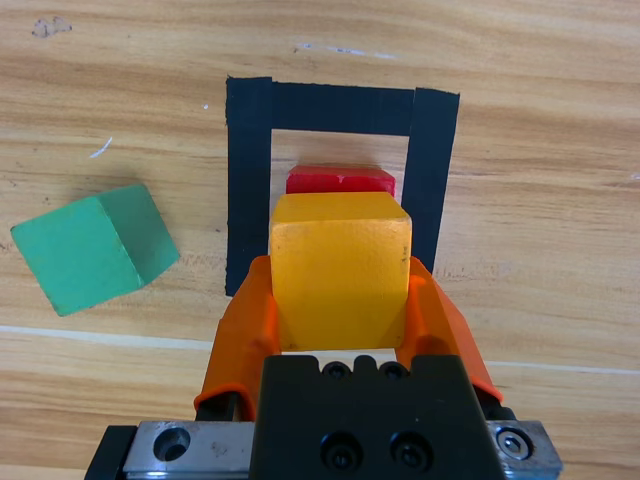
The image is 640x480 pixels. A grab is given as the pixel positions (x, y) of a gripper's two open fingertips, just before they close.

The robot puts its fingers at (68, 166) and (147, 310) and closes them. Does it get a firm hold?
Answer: Yes

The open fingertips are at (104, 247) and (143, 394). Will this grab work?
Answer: No

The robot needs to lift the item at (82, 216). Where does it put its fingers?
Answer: [[92, 154], [133, 320]]

